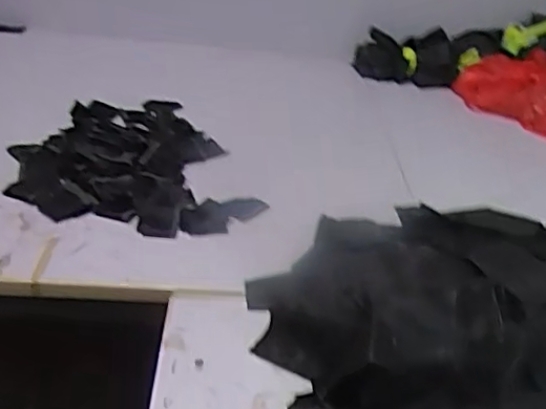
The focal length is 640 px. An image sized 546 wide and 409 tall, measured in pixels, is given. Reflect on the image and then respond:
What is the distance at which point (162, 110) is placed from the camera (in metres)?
1.035

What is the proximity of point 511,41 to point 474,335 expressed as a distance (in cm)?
100.3

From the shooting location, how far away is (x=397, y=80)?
138.3 cm

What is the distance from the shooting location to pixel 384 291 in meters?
0.575

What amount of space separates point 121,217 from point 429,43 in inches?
34.43

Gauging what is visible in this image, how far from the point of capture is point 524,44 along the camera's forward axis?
4.426ft

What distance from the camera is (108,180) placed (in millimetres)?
820

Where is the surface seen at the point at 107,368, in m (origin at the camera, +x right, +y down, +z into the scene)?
(-0.267, 0.267, 1.052)

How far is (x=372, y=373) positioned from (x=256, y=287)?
0.208 metres

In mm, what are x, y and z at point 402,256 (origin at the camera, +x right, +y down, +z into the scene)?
(127, 51, 616)

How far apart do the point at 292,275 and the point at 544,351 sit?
0.853 feet

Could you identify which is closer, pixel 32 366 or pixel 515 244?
pixel 515 244

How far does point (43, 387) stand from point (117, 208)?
1.497 feet

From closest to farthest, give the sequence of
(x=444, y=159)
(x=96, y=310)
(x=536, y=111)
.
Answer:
(x=96, y=310) → (x=536, y=111) → (x=444, y=159)

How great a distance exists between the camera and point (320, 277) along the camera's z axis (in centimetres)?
64.4

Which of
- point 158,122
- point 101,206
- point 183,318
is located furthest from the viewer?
point 158,122

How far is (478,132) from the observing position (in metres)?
1.267

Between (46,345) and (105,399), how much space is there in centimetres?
12.9

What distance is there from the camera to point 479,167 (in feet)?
4.192

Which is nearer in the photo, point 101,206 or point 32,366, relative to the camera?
point 101,206

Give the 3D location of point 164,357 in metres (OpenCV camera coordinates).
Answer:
(-0.094, 0.133, 0.559)

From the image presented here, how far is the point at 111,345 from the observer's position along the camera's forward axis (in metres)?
1.036

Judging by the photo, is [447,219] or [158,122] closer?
[447,219]
